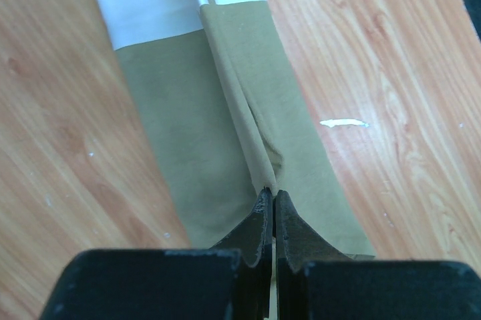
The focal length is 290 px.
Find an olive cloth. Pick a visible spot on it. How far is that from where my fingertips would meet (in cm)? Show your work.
Where the fingertips would meet: at (274, 196), depth ≈ 14.9 cm
Olive cloth: at (236, 143), depth ≈ 18.5 cm
Ahead = object depth − fingertip depth = 18.5 − 14.9 = 3.6 cm
Right of the fingertips ≈ -2.5 cm
Down from the fingertips ≈ -3.0 cm
Total distance = √(ahead² + right² + down²) = √(3.6² + (-2.5)² + (-3.0)²) = 5.3 cm
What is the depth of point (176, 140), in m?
0.18
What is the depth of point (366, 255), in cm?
21.0
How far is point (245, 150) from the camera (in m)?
0.18
